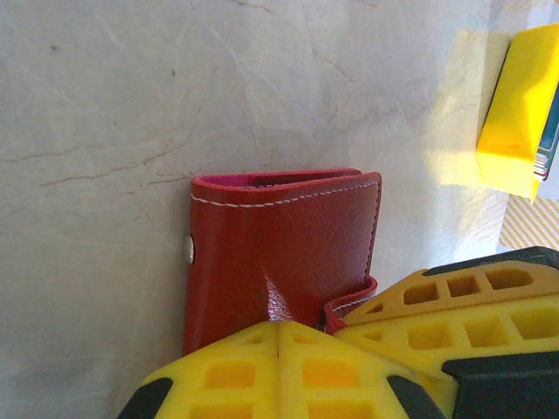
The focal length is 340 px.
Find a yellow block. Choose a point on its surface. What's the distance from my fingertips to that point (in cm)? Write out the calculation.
Where the fingertips would meet: pixel (277, 340), depth ≈ 9.3 cm
Yellow block: pixel (517, 117), depth ≈ 25.6 cm
Ahead = object depth − fingertip depth = 25.6 − 9.3 = 16.3 cm
Right of the fingertips ≈ 18.3 cm
Down from the fingertips ≈ -10.6 cm
Total distance = √(ahead² + right² + down²) = √(16.3² + 18.3² + (-10.6)²) = 26.7 cm
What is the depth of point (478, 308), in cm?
8.9
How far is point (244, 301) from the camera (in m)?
0.081
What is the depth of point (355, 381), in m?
0.066
